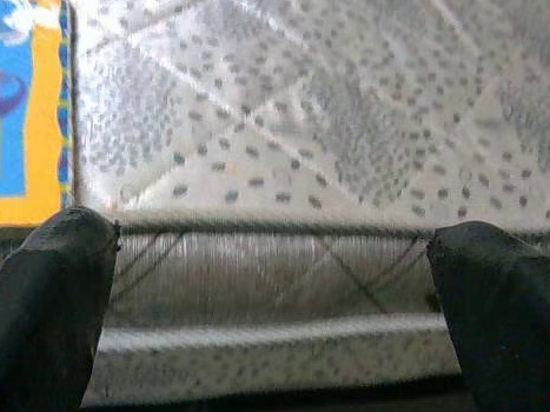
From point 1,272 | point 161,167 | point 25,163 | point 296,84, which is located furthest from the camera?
point 296,84

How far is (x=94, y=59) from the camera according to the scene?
28.6 cm

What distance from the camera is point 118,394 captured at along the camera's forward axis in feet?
1.093

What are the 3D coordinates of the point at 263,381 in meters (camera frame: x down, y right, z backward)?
(0.134, -0.009, -0.363)

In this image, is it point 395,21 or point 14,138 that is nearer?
point 14,138

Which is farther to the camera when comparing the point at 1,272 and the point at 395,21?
the point at 395,21

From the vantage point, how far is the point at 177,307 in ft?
0.798

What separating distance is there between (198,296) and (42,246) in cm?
17.3

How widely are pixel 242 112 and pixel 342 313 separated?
0.439 feet

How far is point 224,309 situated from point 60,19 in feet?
0.686

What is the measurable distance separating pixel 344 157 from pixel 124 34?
0.163 m

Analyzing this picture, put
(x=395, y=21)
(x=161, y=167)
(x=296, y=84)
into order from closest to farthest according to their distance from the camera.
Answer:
(x=161, y=167), (x=296, y=84), (x=395, y=21)

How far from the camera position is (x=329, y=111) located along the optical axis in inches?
12.40

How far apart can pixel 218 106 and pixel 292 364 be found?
0.185 meters

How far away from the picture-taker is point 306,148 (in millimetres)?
288

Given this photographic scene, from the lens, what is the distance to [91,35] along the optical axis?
0.981ft

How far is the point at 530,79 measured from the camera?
416 mm

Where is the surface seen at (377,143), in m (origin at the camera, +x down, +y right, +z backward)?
(-0.040, 0.064, -0.310)

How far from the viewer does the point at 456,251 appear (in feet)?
0.307

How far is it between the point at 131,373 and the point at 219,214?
0.133m

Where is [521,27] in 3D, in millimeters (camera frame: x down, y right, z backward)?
(-169, 232, -474)

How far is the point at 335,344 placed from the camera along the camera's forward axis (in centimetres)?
32.0

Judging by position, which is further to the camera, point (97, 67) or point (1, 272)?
point (97, 67)
